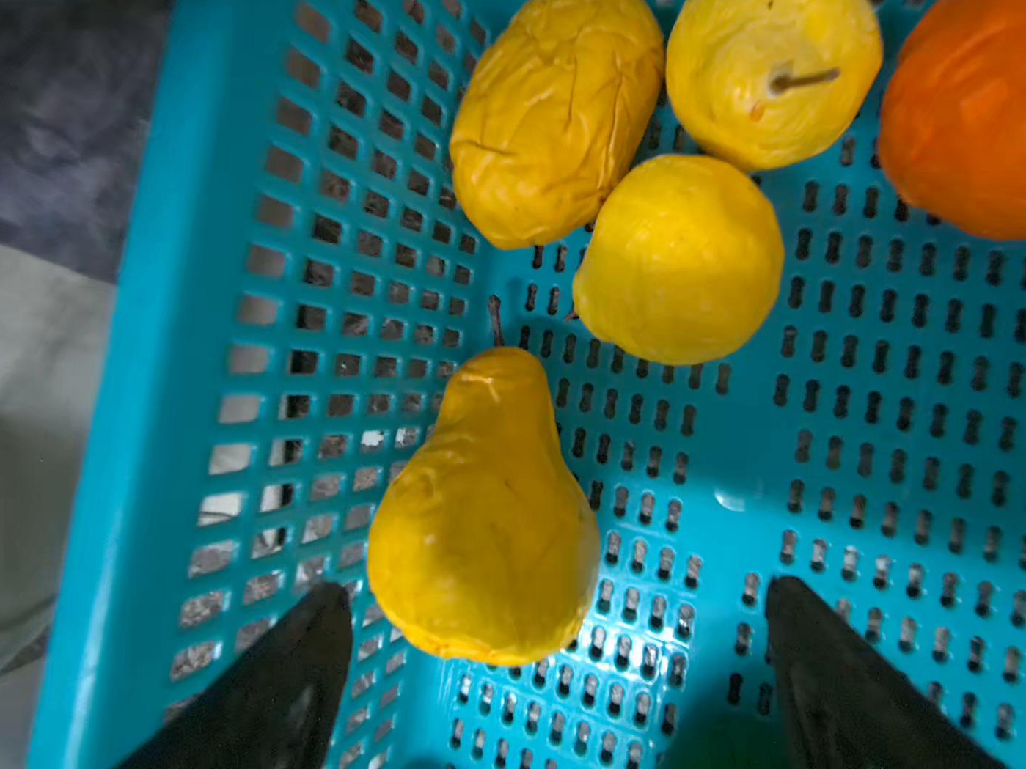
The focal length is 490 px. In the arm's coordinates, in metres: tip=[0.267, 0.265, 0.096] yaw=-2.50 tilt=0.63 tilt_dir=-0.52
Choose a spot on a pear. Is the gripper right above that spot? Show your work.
Pear: at (479, 529)
Spot straight below the gripper: (592, 544)
Offset right in the image ≈ -0.023 m
Offset up in the image ≈ 0.008 m
Image right, in the arm's axes = (cos(yaw), sin(yaw)) = (cos(-2.50), sin(-2.50)) = (-0.801, -0.598)
Image up, in the arm's axes = (-sin(yaw), cos(yaw)) = (0.598, -0.801)
Move = offset right × image right + offset up × image up = -0.023 × (-0.801, -0.598) + 0.008 × (0.598, -0.801) = (0.023, 0.007) m
Target = tip + move = (0.267, 0.265) + (0.023, 0.007) = (0.290, 0.272) m
Length of the move = √(0.023² + 0.007²) = 0.024 m
Lined up (within 0.02 m)? 0.024 ≥ 0.02, so no
